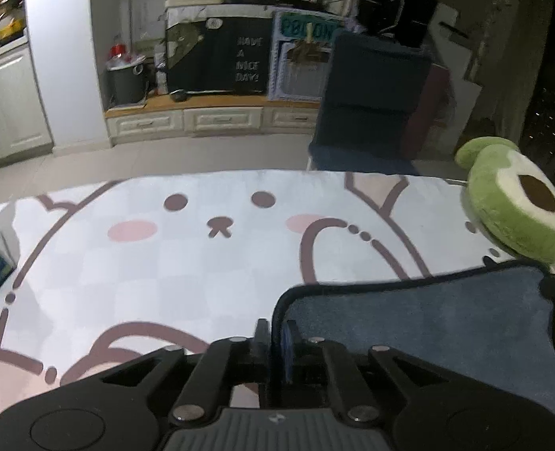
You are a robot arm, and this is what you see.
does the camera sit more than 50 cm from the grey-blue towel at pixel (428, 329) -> no
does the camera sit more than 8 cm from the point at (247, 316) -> yes
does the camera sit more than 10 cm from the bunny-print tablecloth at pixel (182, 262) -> yes
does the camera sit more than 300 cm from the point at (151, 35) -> no
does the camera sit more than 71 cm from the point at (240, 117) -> yes
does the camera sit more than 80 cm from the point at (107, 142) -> yes
